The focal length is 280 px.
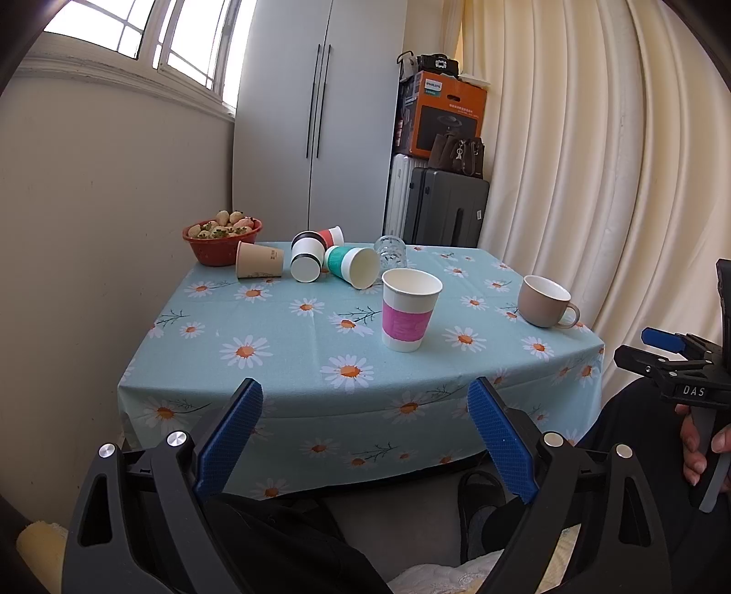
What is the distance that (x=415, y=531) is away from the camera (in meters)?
0.457

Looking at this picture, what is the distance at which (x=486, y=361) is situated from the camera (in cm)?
35.2

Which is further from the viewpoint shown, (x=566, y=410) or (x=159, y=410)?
(x=566, y=410)

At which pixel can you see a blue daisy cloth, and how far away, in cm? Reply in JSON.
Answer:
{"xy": [283, 347], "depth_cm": 33.8}

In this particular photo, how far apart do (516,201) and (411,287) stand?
1.208 metres

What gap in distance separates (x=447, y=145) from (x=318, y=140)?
0.767m

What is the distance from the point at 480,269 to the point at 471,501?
0.555 metres

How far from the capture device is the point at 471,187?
4.290 feet

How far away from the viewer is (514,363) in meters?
0.352

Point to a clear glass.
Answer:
(391,251)

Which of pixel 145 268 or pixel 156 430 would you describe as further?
pixel 145 268

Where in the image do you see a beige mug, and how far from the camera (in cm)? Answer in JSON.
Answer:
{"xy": [546, 301], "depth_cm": 40.7}

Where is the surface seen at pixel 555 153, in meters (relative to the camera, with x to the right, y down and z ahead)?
(0.809, -0.652, 0.885)

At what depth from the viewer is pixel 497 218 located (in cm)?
131.8

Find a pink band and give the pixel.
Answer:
(409,309)

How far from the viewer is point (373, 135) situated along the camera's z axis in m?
1.529

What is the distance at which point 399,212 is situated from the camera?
166.1cm

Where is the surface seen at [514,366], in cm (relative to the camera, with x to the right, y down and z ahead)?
(20.4, 8.5, 34.9)

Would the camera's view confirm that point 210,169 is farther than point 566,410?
Yes

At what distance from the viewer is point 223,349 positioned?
31.9 cm

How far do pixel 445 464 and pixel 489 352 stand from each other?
1.277ft
